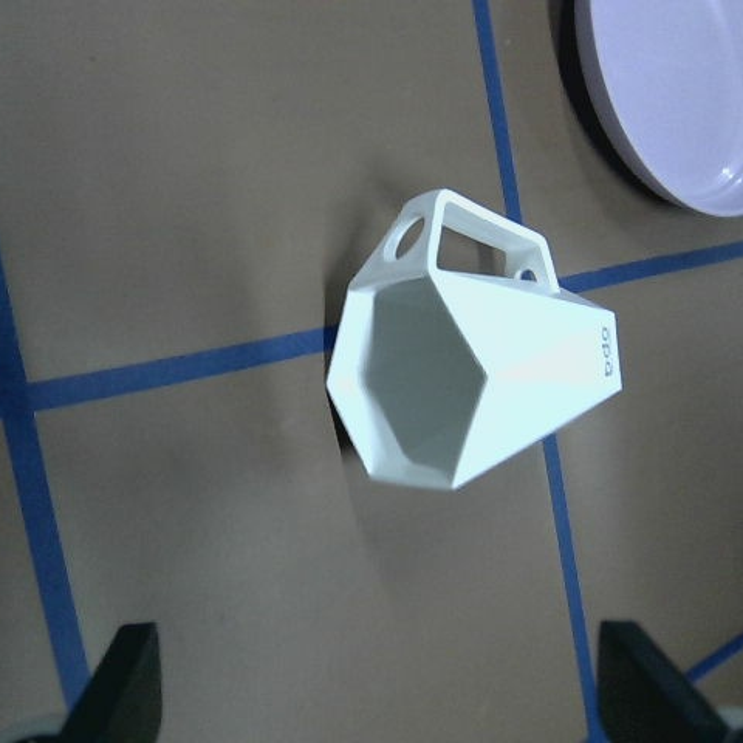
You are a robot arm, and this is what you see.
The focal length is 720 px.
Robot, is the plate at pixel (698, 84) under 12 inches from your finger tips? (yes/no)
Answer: no
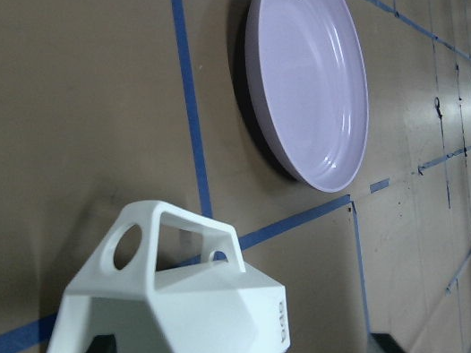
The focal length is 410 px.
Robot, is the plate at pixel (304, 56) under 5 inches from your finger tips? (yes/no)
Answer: no
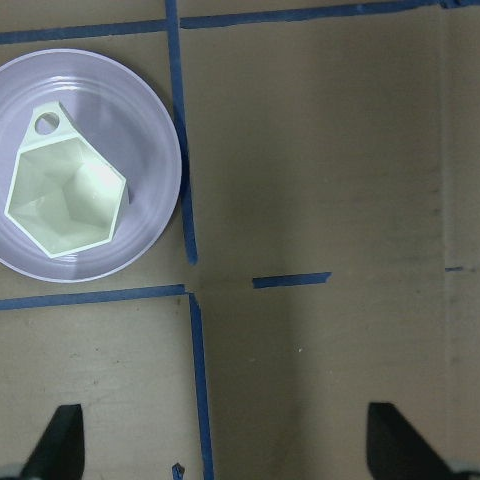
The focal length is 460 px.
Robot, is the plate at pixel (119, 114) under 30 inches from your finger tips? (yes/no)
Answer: yes
